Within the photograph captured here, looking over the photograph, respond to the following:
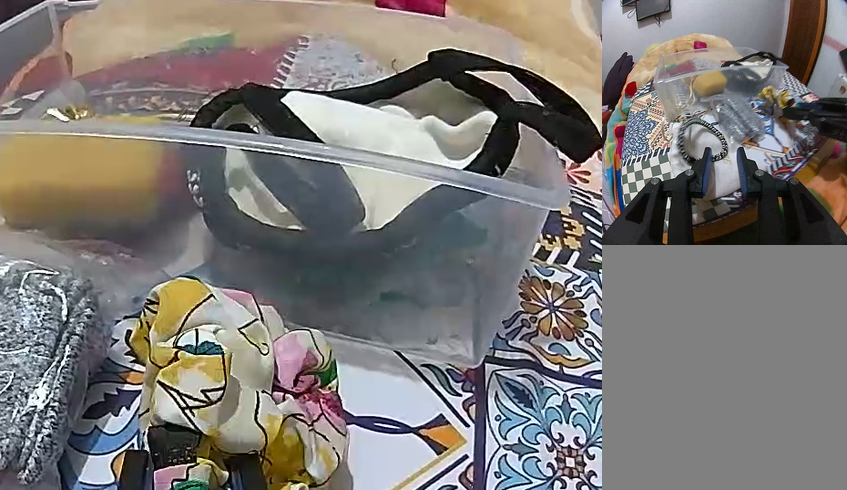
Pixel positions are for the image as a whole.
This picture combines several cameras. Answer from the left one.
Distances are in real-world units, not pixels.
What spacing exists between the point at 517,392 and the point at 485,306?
0.117ft

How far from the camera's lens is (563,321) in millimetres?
208

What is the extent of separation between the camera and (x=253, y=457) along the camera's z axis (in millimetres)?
106

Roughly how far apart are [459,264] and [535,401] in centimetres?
5.9

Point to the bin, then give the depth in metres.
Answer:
(517,238), 0.148 metres

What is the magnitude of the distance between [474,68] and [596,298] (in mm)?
112

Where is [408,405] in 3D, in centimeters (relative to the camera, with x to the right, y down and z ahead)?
(3.5, 4.9, 17.2)

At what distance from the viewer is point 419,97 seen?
218 millimetres

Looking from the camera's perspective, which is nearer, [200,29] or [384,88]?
[384,88]

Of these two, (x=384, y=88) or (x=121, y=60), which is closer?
(x=384, y=88)

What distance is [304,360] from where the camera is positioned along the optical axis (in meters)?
0.132

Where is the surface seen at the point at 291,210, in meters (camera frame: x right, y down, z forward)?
(-0.002, -0.010, 0.160)

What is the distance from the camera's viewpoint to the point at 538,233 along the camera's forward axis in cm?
14.6

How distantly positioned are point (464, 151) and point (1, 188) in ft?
0.528

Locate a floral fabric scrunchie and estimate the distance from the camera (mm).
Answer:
(246,379), 114 mm

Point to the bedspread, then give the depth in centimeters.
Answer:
(564, 459), 16.1 centimeters

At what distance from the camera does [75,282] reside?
170 mm

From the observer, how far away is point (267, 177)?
0.506 ft

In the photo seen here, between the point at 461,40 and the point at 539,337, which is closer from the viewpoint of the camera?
the point at 539,337

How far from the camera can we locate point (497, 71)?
18.1cm
